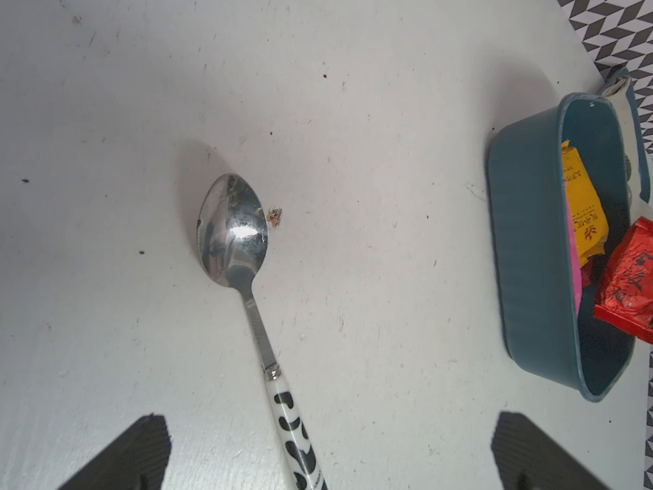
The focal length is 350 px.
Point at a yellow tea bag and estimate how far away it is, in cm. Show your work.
Position in the image: (581, 193)
Edges: (575, 148), (595, 254)
Size in pixels = √((595 − 575)² + (254 − 148)²) = 108 px
Actual size ≈ 10.4 cm
Depth = focal length × actual size / size in pixels = 350 × 10.4 / 108 = 33.7 cm
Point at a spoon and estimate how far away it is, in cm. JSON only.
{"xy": [231, 229], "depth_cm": 15.5}
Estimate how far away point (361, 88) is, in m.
0.236
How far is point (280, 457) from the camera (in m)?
0.185
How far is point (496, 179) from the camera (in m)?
0.308
